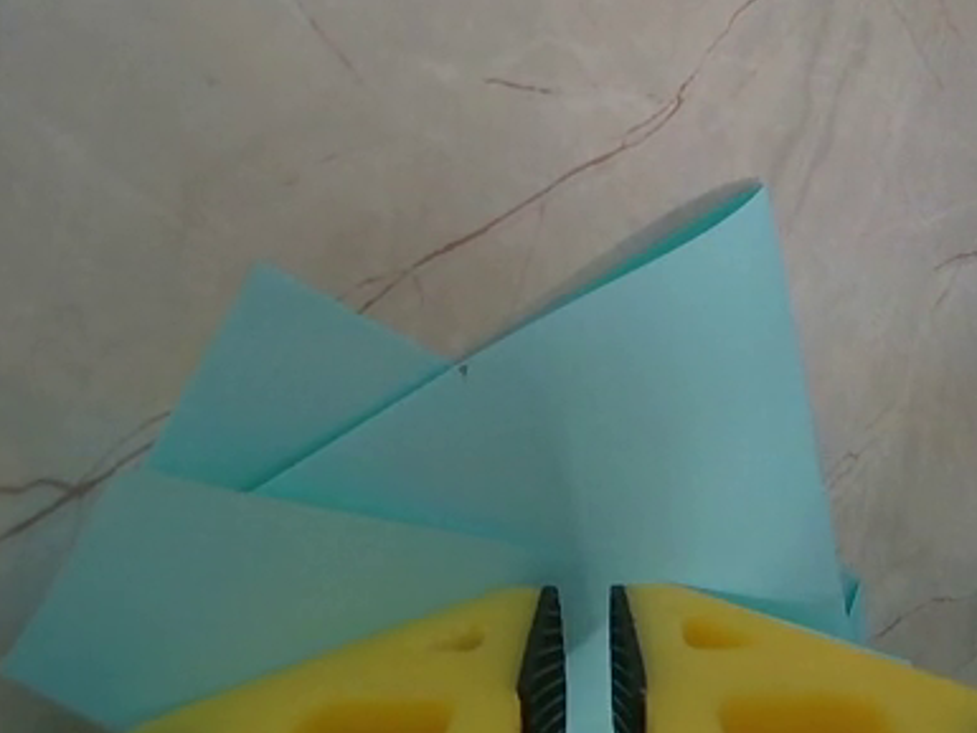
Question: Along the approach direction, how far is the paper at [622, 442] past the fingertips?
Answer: Around 0.4 in.

